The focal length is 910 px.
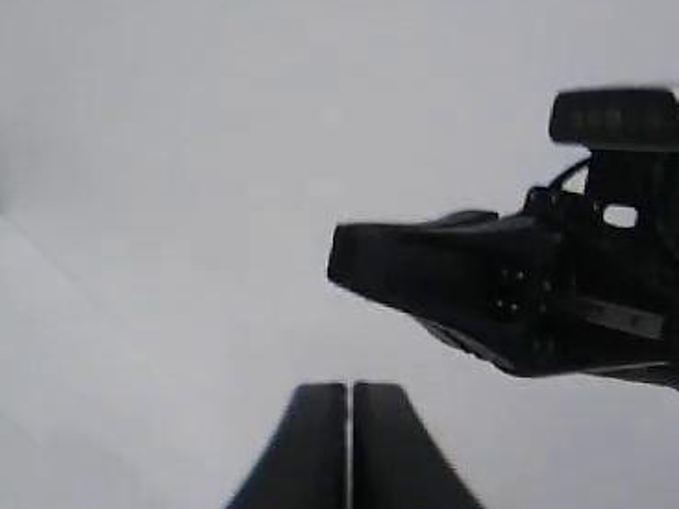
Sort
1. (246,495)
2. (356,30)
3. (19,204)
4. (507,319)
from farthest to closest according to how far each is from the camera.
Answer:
(19,204) > (356,30) > (507,319) > (246,495)

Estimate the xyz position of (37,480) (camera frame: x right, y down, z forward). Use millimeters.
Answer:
(-183, 136, 566)

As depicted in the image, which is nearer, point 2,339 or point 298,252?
point 2,339

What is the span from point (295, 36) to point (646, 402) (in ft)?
1.383

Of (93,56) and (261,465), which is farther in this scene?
(93,56)

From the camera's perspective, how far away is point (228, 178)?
818 mm

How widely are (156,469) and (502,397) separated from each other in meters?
0.279

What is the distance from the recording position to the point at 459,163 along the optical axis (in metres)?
0.760

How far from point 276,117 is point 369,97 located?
0.086m

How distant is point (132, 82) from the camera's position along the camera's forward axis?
0.843 meters

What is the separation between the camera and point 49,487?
570mm

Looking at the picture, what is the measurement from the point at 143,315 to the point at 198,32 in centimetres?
26.4

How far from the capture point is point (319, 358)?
0.796 meters

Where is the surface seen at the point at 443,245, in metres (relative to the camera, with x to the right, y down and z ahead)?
(0.037, -0.003, 0.330)

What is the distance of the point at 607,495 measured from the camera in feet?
2.411

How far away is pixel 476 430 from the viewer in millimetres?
759

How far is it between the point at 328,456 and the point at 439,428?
2.255 ft

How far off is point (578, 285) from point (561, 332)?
21mm

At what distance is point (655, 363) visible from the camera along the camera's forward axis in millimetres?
321

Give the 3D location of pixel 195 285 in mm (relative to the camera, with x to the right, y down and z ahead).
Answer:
(-131, 28, 830)

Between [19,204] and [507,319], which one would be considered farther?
[19,204]

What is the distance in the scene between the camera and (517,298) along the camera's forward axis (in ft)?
1.076

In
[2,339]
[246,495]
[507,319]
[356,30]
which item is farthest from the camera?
[356,30]
